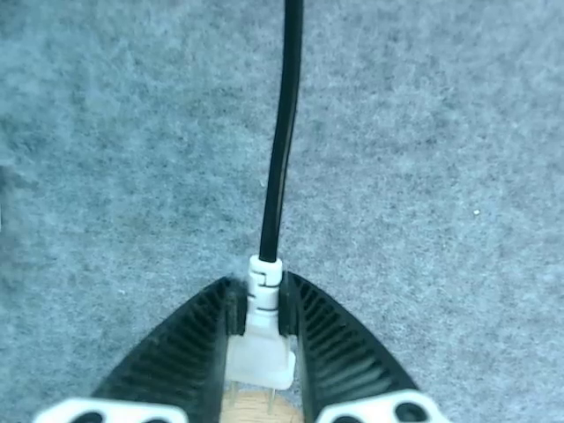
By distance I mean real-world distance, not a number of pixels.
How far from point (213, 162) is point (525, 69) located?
0.119 meters

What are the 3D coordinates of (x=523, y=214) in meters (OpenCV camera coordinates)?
(0.090, 0.001, 0.156)

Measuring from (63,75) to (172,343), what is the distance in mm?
101

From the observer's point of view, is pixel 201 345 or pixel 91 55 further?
pixel 91 55

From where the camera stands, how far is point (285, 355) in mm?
127

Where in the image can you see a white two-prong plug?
(262, 352)

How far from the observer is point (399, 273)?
0.157m

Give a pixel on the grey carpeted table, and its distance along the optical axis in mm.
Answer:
[459, 176], 151 mm

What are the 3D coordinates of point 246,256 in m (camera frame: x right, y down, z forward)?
(-0.017, 0.017, 0.151)

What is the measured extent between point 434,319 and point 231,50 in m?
0.129

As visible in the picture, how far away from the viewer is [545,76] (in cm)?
14.6

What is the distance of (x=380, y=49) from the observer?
14.0 centimetres

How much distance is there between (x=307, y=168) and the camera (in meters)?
0.146

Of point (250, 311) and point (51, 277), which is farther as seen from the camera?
point (51, 277)

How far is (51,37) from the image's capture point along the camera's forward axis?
13.3cm

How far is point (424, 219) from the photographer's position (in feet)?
0.504

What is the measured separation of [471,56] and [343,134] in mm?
53

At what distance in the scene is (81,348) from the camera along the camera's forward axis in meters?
0.154
